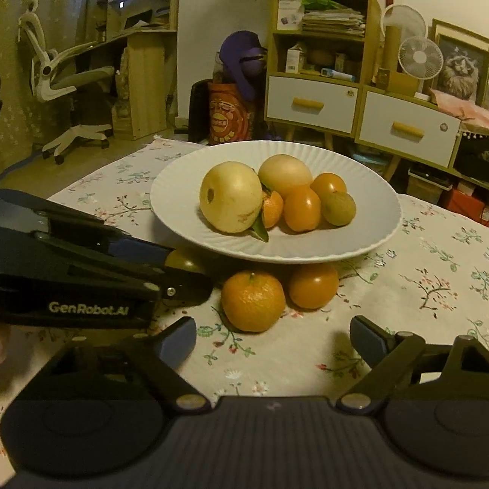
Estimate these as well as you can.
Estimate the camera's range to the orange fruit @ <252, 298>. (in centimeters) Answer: 15.2 centimeters
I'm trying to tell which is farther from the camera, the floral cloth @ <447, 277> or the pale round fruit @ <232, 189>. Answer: the floral cloth
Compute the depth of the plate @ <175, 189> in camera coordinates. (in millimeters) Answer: 228 millimeters
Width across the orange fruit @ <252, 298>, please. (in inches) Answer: 1.5 inches
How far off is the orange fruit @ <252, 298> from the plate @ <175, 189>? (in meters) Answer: 0.133 meters
